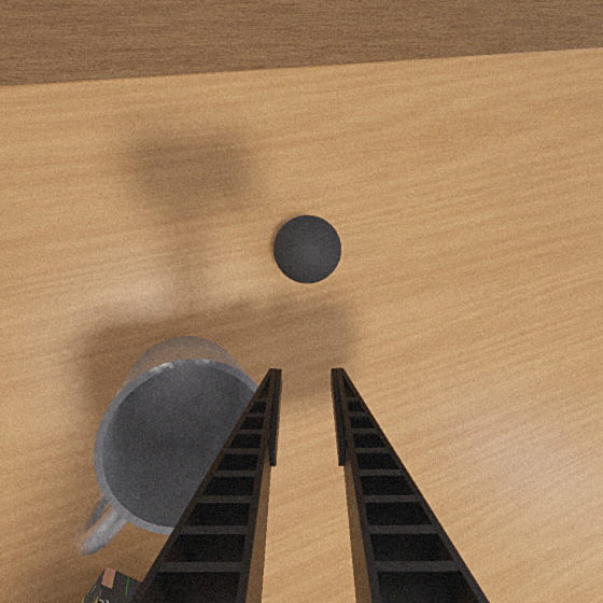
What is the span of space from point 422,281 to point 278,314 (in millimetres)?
114

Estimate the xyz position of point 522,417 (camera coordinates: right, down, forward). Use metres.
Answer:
(0.184, 0.096, 0.332)

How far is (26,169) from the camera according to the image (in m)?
0.222

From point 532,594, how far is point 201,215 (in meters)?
0.409

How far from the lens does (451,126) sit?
306 millimetres

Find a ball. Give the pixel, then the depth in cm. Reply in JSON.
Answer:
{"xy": [307, 249], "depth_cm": 22.9}

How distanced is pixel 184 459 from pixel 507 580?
0.966ft

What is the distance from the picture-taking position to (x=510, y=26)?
1477 millimetres

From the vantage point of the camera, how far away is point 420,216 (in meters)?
0.299

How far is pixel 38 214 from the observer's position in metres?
0.225

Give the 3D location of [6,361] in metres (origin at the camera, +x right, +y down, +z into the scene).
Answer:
(-0.164, 0.033, 0.222)

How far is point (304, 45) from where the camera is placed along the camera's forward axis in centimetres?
124.0

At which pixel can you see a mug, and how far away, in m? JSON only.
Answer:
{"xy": [162, 437], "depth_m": 0.243}

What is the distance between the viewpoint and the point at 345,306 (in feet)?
0.925

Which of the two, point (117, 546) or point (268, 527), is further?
point (268, 527)

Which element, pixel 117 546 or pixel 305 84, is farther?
pixel 305 84

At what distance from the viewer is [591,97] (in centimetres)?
34.8

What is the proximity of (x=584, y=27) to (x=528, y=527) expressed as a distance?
6.612 ft

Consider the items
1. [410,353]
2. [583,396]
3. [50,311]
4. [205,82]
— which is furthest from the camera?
[583,396]
